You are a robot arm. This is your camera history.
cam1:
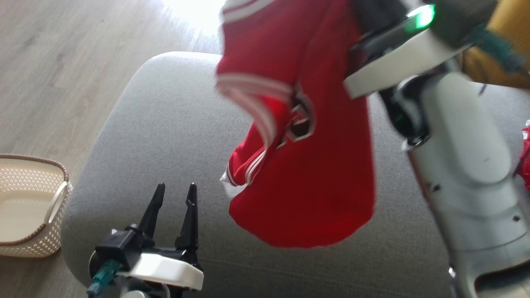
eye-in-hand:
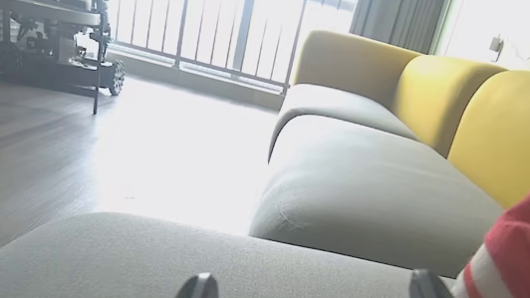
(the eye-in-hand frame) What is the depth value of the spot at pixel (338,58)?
approx. 2.66 metres
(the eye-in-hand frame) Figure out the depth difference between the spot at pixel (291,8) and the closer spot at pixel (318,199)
approx. 2.66 metres
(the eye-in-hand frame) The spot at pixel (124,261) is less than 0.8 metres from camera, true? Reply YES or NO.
YES
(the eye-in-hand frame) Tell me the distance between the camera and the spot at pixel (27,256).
approx. 0.45 metres
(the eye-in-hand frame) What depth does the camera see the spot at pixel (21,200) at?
approx. 1.35 metres
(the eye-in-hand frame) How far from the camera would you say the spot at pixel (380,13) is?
approx. 3.27 metres
